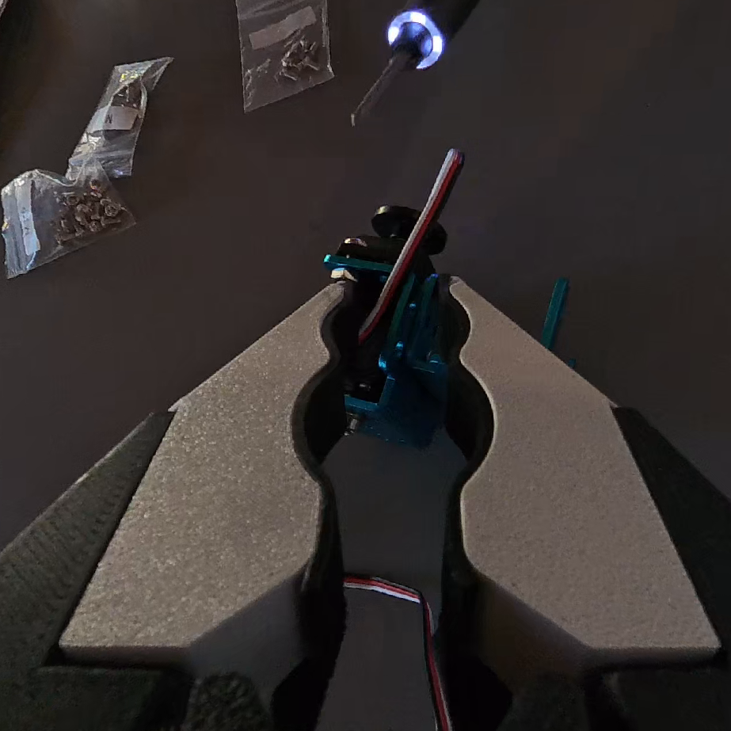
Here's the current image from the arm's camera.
what is distance of pixel 617,263 to the camera
(A) 404 millimeters (B) 189 millimeters (C) 863 millimeters
(B) 189 millimeters
Camera distance of pixel 516,159?
(A) 213 millimeters (B) 1497 millimeters (C) 408 millimeters (D) 782 millimeters
(A) 213 millimeters
Does pixel 711,527 appear closer to the camera than pixel 569,315 in this picture?
(A) No (B) Yes
(B) Yes
distance from pixel 617,263 to pixel 90,592?
(A) 168 millimeters (B) 284 millimeters
(A) 168 millimeters
hey which is further back, pixel 237,218 or pixel 648,632
(A) pixel 237,218 (B) pixel 648,632
(A) pixel 237,218
How far off is pixel 90,592 from whoever took this picture?
(A) 73 millimeters (B) 45 millimeters
(A) 73 millimeters
